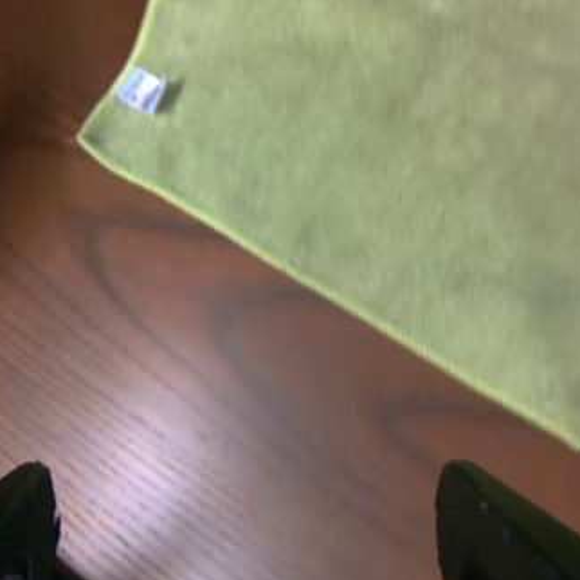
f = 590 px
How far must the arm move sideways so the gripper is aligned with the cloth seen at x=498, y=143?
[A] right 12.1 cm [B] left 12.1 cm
[A] right 12.1 cm
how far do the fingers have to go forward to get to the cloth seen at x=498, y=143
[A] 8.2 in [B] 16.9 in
[A] 8.2 in
